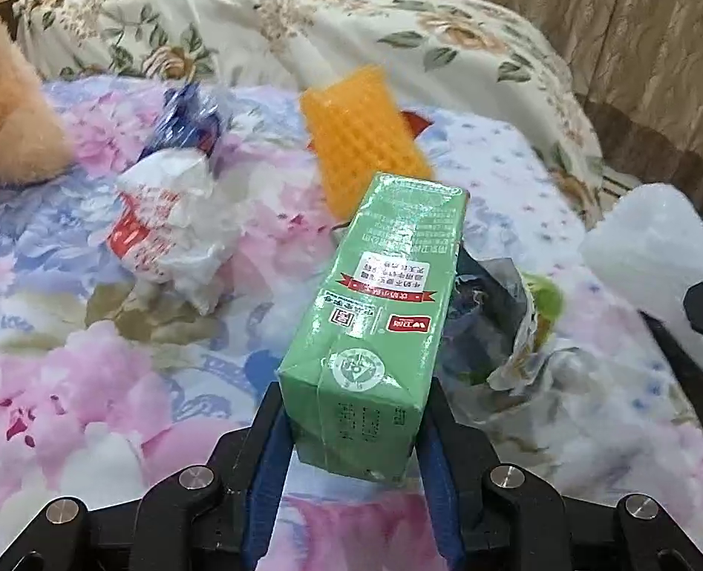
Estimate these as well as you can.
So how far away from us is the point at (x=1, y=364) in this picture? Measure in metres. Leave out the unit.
0.161
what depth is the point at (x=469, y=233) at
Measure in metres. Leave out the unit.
0.293
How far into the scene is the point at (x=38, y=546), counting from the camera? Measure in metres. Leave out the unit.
0.054
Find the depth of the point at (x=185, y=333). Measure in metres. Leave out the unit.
0.200
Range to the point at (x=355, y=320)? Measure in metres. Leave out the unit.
0.104
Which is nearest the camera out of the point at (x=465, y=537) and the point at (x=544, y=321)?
point at (x=465, y=537)
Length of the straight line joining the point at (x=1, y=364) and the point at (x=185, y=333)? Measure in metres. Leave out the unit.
0.093
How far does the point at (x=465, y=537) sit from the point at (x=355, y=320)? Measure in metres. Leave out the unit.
0.054
